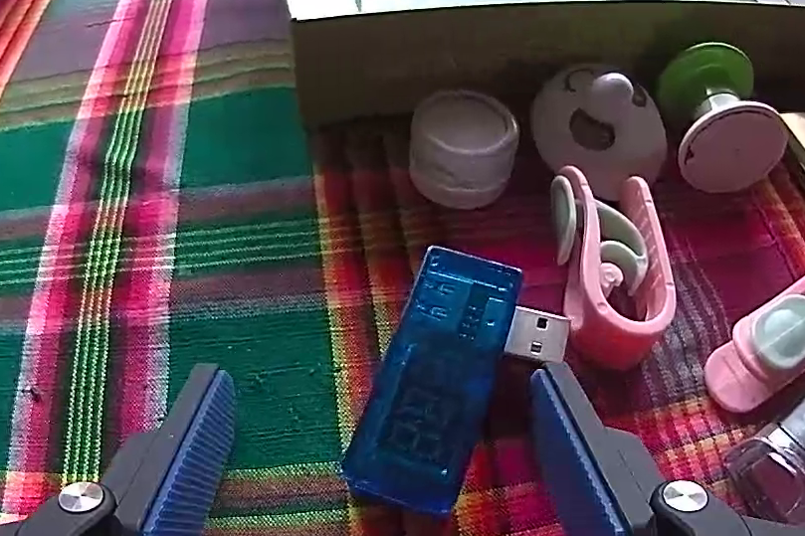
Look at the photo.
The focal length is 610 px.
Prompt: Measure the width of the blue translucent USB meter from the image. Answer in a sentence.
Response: A gripper closing on the blue translucent USB meter needs an opening of about 2 cm.

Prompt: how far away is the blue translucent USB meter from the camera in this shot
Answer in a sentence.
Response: From the lens, the blue translucent USB meter is about 11 cm away.

